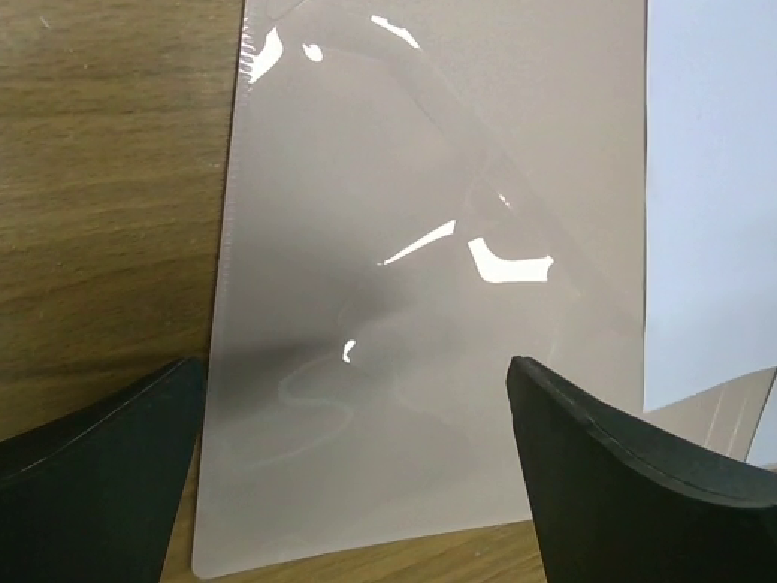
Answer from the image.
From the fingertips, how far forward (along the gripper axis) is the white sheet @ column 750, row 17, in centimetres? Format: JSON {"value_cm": 13.1}
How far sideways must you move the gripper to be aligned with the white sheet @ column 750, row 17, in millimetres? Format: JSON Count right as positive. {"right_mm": 142}
